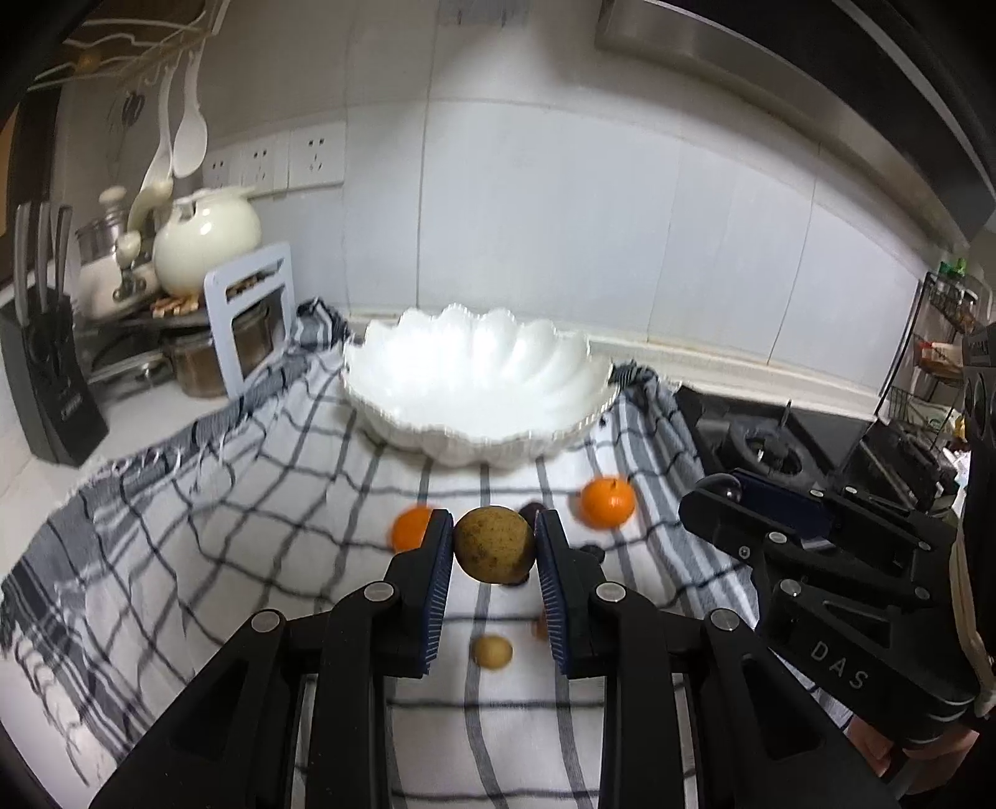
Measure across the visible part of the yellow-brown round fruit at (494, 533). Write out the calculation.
Actual span ≈ 2.5 cm
Endpoints: (494, 505), (494, 584)
Span in the image = 584 − 505 = 79 px
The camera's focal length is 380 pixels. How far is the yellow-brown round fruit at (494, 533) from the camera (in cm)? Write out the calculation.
Depth = focal length × actual span / span in the image = 380 × 2.5 / 79 = 12.0 cm
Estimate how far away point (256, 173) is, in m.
0.377
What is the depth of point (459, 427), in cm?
38.4
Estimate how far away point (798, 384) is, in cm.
54.1
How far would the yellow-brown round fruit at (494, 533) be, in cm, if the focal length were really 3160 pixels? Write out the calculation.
Depth = focal length × actual span / span in the image = 3160 × 2.5 / 79 = 100.0 cm
